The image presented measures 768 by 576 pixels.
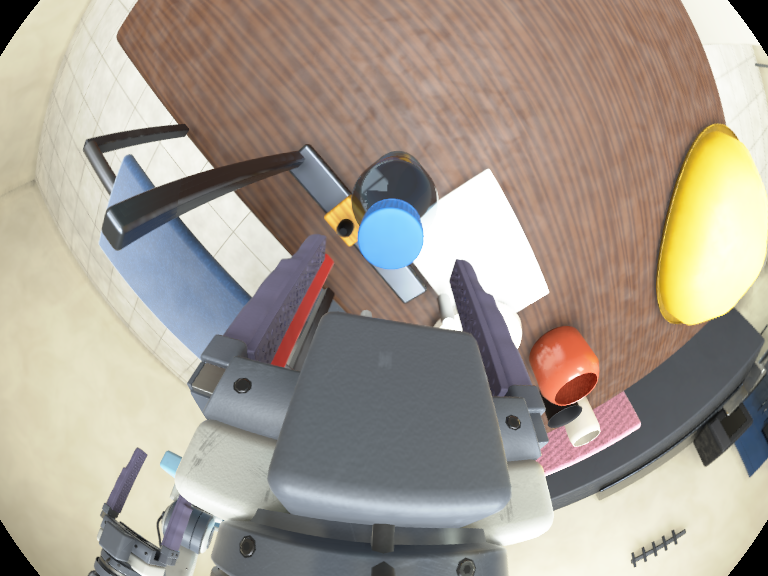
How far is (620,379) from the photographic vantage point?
0.584m

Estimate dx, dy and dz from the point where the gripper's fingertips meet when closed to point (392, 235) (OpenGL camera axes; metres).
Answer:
(0.001, 0.008, 0.035)

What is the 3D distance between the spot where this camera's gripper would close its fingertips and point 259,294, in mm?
88

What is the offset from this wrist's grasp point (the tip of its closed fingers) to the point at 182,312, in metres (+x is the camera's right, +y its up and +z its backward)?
(-0.198, -0.042, -0.042)

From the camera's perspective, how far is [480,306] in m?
0.121

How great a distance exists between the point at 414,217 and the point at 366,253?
3.1cm

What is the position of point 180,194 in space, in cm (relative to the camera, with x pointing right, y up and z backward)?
(-12.8, 5.9, -12.9)

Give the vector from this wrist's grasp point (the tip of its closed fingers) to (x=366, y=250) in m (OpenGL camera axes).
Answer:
(-0.012, 0.001, 0.030)

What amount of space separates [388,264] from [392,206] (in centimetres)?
3.1

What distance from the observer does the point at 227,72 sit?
278 millimetres

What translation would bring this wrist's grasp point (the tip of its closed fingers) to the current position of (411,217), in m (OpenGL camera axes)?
(0.010, 0.016, 0.040)

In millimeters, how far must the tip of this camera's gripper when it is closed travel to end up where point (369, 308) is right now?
328

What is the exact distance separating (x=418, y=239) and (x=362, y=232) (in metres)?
0.028

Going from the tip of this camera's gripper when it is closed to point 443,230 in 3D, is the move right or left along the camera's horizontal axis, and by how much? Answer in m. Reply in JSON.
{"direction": "right", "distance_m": 0.087}

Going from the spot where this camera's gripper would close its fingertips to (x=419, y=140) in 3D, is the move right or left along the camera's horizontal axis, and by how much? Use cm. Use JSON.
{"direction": "right", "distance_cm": 4.6}

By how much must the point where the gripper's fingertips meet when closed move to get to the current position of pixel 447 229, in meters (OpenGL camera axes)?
(0.093, 0.070, -0.227)

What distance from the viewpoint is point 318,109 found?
318 mm

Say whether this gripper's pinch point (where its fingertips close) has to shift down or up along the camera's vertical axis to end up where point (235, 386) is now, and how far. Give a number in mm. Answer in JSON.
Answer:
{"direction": "down", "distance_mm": 42}

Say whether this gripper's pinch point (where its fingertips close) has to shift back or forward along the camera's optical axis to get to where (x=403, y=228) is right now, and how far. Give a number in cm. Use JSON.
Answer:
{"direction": "back", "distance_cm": 3.7}

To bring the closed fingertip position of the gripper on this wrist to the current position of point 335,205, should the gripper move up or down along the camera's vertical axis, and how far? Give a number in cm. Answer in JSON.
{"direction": "up", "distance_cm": 10.1}
